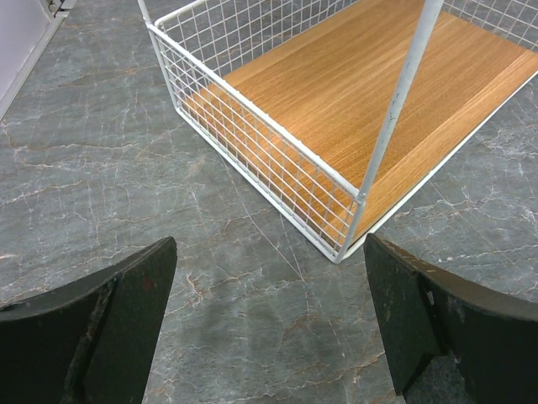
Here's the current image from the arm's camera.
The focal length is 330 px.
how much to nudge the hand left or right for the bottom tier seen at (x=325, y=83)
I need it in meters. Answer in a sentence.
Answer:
I'd say 0.05 meters right.
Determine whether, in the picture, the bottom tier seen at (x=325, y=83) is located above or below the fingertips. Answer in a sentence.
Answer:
The bottom tier seen at (x=325, y=83) appears above the fingertips in the picture.
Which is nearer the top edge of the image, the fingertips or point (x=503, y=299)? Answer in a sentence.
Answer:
The fingertips are nearer the top of the image than point (x=503, y=299).
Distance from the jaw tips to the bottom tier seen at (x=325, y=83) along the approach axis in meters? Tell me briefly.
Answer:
Around 0.19 meters to go.
